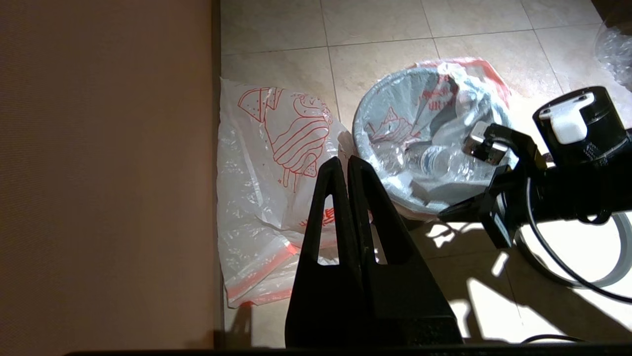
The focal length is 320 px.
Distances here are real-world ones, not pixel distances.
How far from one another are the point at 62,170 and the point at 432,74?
50.7 cm

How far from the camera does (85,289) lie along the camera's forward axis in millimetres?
223

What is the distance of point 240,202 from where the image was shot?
627 millimetres

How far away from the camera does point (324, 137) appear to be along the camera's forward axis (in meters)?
0.584

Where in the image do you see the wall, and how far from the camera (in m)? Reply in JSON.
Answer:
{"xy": [151, 191], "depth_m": 0.352}

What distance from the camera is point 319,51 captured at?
91.8 cm

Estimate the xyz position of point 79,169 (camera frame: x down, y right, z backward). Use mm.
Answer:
(-9, -172, -231)

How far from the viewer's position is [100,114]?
26.8cm

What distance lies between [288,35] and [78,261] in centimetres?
86.8

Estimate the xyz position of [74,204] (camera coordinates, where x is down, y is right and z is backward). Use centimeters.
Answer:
(1.6, -16.9, -22.2)

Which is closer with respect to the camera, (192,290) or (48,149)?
(48,149)

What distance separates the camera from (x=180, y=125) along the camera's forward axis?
0.479 metres

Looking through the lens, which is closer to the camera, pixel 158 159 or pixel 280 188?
pixel 158 159

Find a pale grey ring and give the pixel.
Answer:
[623, 257]

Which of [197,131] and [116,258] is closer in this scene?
[116,258]

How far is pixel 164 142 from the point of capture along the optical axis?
0.407 metres

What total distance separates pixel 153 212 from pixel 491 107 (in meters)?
0.508

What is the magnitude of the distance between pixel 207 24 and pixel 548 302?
1007mm

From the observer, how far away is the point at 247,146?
675 millimetres
